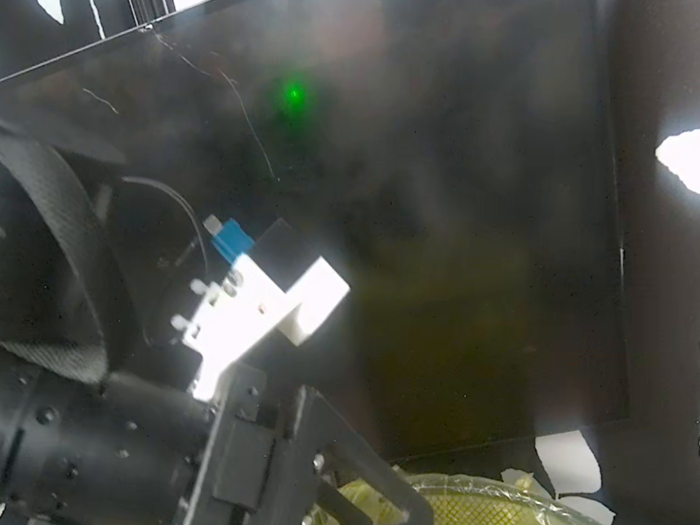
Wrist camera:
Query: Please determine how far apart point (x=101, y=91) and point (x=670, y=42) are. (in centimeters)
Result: 41.1 cm
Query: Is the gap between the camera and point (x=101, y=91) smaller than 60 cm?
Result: yep
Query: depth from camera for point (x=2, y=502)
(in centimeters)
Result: 15.8 cm
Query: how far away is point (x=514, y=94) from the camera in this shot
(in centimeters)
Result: 37.7 cm
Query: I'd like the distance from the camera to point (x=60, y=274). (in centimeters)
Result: 16.6 cm
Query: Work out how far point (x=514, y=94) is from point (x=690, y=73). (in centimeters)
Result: 15.3 cm
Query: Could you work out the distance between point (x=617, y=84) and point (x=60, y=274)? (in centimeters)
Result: 44.2 cm
